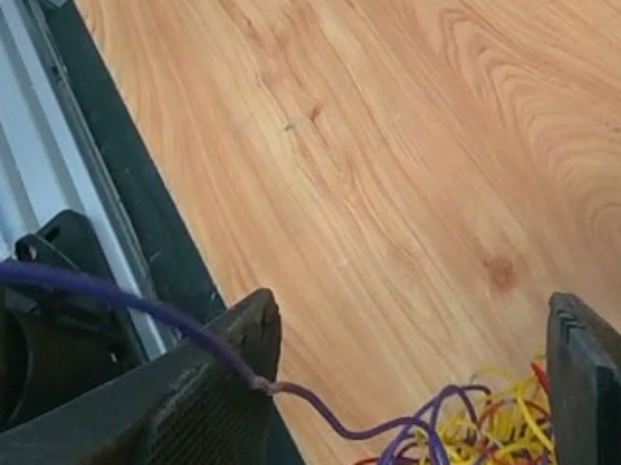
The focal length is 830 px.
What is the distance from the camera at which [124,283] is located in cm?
44.3

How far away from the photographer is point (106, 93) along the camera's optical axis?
1.687ft

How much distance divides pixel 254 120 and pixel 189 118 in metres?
0.044

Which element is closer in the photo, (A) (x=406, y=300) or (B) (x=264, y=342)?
(B) (x=264, y=342)

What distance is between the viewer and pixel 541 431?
301 millimetres

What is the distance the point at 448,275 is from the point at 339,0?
0.538ft

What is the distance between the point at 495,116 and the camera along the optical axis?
14.12 inches

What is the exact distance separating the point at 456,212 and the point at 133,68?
9.04 inches

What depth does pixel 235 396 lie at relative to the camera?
0.406 feet

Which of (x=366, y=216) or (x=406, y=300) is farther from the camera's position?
(x=366, y=216)

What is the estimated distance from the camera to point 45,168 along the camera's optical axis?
0.503 m

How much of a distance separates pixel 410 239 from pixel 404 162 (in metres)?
0.038

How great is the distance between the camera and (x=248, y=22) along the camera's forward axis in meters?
0.455

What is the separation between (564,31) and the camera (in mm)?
352

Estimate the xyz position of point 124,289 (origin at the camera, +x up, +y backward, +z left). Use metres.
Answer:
(-0.028, -0.432, 0.090)

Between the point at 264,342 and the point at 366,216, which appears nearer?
the point at 264,342

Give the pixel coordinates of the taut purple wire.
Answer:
(25, 277)

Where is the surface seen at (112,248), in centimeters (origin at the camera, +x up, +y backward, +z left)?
(-0.8, -45.6, 10.1)
